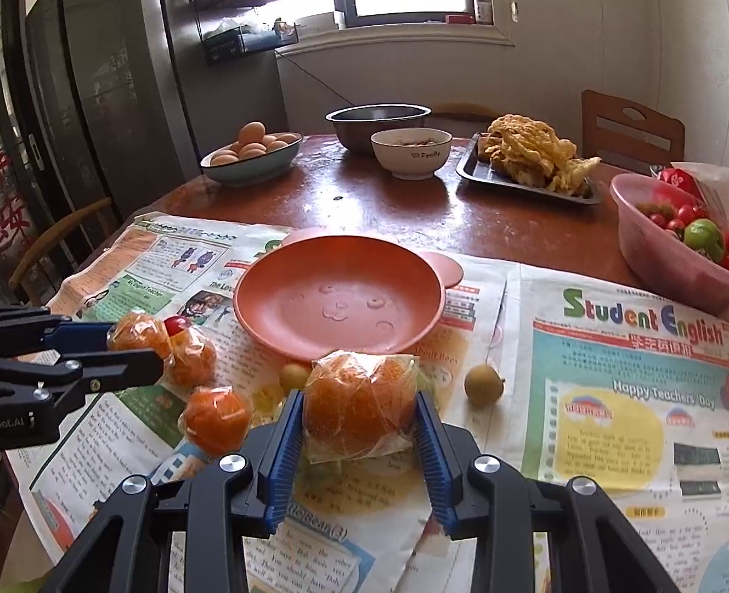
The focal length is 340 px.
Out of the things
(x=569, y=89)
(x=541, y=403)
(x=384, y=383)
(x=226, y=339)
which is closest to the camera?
(x=384, y=383)

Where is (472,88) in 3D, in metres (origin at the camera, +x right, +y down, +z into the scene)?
(0.395, -0.770, 1.025)

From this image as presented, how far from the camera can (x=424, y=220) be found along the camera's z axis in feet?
1.178

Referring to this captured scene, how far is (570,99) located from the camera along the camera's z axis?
2.998 ft

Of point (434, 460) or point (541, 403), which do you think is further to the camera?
point (541, 403)

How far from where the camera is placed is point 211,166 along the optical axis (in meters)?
0.469

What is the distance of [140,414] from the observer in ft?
0.639

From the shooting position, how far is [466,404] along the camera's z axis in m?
0.187

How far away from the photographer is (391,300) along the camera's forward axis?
0.256m

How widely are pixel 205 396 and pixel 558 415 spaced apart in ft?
0.675

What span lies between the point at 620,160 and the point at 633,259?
957 mm

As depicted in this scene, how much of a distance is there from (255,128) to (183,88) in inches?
18.43

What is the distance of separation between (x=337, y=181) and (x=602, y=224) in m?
0.368

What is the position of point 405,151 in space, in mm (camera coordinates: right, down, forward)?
(52, -185, 402)

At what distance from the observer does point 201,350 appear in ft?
0.669

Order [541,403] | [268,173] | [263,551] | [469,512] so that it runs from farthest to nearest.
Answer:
[268,173], [541,403], [263,551], [469,512]

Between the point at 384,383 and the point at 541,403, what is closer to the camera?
the point at 384,383

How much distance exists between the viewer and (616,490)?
125 millimetres

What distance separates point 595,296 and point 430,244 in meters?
0.163

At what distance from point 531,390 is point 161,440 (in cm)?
24.3

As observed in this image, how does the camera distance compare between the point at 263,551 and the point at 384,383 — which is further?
the point at 263,551

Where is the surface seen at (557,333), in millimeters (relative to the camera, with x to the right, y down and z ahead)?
(142, 25, 218)

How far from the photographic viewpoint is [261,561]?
123 mm
